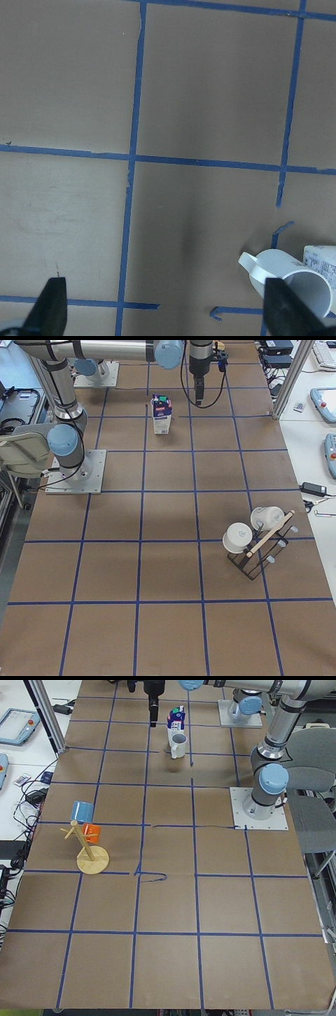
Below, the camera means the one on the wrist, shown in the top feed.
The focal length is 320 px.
Suppose you drive the end effector forward by 570 millimeters. Would you still come up short of the milk at <334, 273>?
=> no
How far should the hand move laterally to line up with the milk at <334, 273>?
=> 262 millimeters to the right
